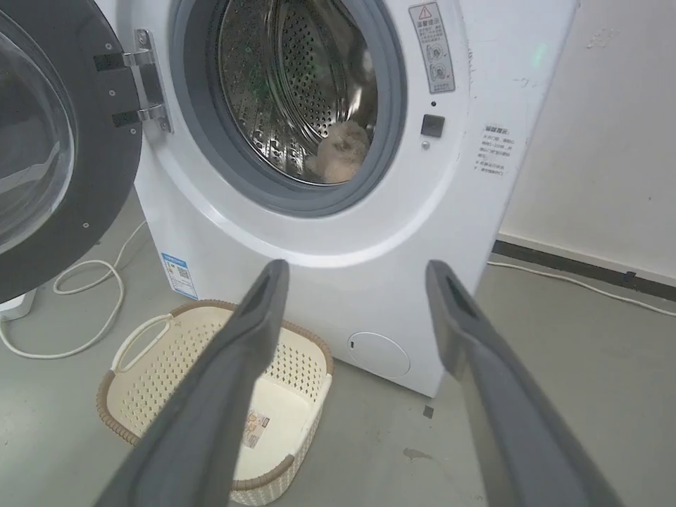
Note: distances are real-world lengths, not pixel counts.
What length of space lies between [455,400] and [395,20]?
0.610m

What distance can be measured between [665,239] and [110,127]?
3.726 feet

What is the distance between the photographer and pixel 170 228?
662 millimetres

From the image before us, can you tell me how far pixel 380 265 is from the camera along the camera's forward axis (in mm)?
482

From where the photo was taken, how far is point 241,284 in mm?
653

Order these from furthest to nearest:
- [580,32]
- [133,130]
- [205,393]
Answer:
1. [580,32]
2. [133,130]
3. [205,393]

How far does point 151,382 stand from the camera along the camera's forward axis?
0.562 meters

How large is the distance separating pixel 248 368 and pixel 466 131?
13.12 inches

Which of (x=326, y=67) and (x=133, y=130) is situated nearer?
(x=133, y=130)

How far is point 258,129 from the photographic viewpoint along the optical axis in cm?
74.8

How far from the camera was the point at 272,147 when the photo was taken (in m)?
0.776

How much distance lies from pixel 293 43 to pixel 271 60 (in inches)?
2.65

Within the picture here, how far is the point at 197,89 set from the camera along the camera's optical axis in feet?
1.651

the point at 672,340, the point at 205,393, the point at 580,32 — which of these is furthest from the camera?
the point at 672,340

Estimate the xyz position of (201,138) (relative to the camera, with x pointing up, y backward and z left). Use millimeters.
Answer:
(174, -522, 206)

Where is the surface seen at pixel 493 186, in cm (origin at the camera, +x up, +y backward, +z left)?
(7.0, -35.4, -16.3)

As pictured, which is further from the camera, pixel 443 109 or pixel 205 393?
pixel 443 109

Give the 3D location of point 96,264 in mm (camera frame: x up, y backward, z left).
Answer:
(-29, -912, 636)

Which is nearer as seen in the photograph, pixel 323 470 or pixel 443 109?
pixel 443 109

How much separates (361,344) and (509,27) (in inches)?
19.14

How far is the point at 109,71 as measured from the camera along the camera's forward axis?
44.8cm

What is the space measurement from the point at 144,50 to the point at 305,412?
0.612m

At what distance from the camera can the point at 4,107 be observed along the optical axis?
334mm
